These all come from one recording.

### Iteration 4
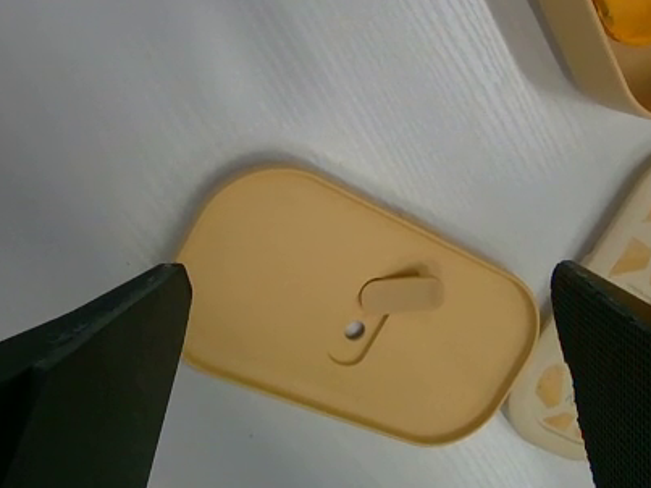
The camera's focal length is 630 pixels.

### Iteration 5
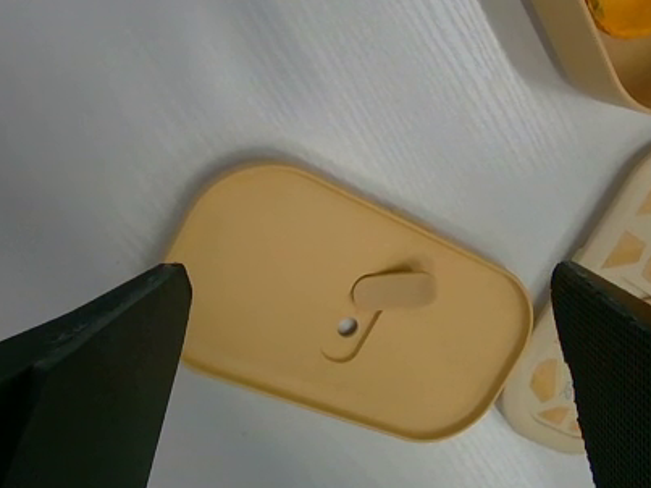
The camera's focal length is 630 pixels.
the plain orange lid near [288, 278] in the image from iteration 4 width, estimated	4.1 inches
